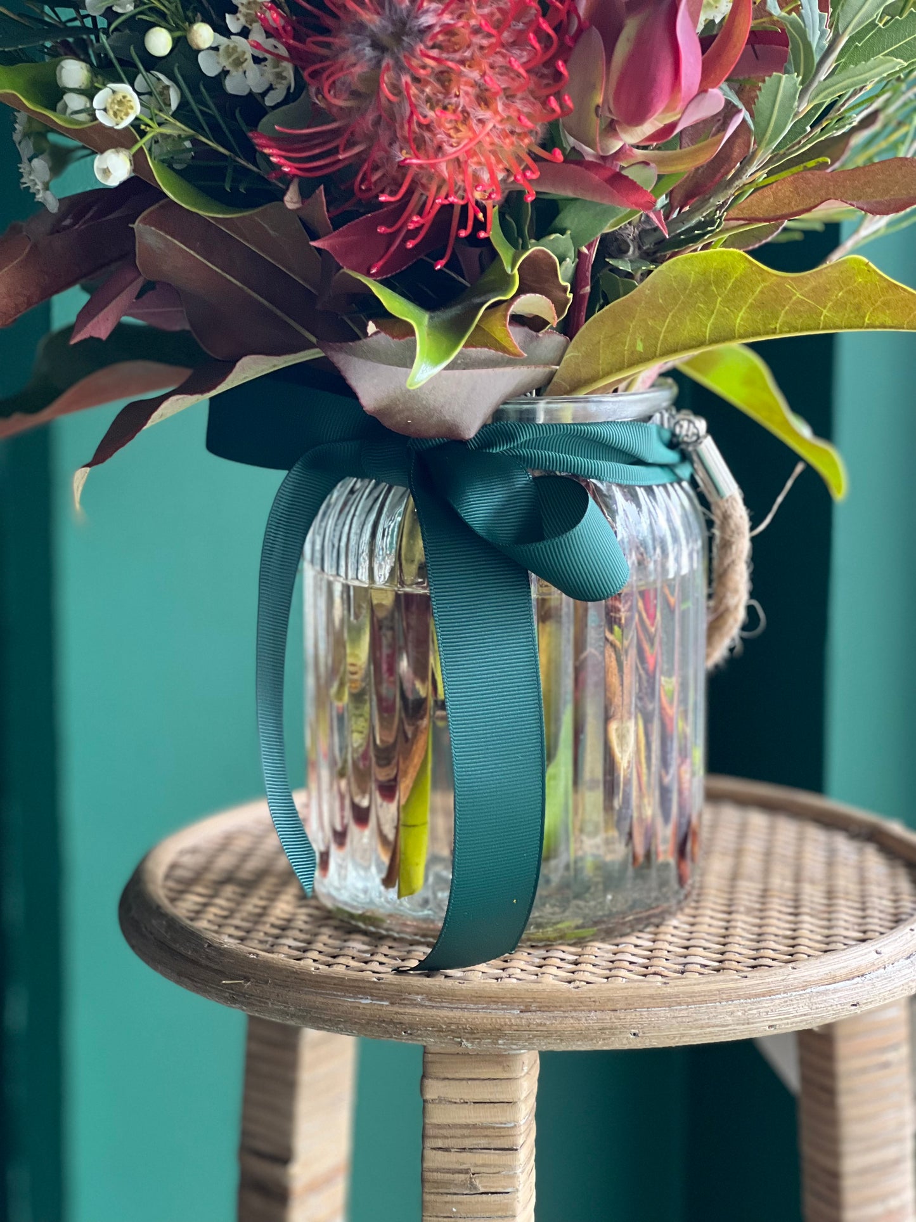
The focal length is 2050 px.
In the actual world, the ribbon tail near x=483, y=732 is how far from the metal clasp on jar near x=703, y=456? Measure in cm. Approximately 15.0cm.
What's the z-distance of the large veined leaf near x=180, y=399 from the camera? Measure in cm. It's roughly 61.3cm from the lens.
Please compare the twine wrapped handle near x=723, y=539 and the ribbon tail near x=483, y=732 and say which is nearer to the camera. The ribbon tail is closer to the camera.
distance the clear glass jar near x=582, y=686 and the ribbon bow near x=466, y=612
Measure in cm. I'd say 6.1cm.
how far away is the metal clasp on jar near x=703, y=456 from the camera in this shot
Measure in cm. Its depth is about 71.1cm.
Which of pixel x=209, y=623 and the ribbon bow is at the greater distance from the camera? It would be pixel x=209, y=623.
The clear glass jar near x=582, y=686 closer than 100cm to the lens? yes
